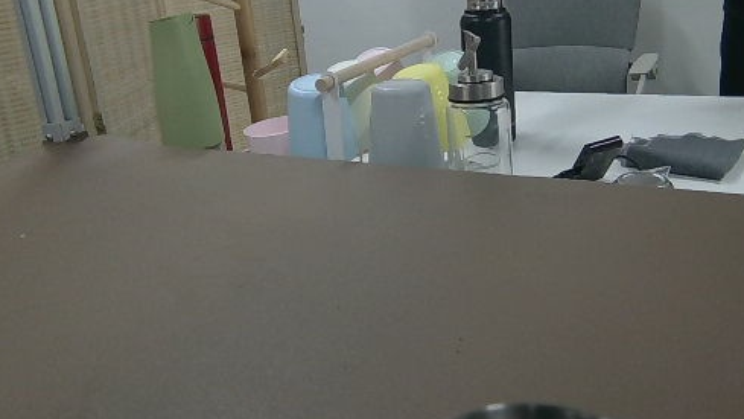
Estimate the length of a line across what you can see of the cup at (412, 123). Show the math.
Physical span ≈ 6.4 cm
Edge pixels: (370, 123), (437, 123)
Span in the image = 437 − 370 = 67 px
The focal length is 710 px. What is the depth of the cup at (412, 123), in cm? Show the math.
Depth = focal length × physical span / span in the image = 710 × 6.4 / 67 = 67.8 cm
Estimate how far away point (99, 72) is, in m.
1.431
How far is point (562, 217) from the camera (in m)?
0.491
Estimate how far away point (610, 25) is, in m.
2.208
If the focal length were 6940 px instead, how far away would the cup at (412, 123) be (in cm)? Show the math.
Depth = focal length × physical span / span in the image = 6940 × 6.4 / 67 = 662.9 cm
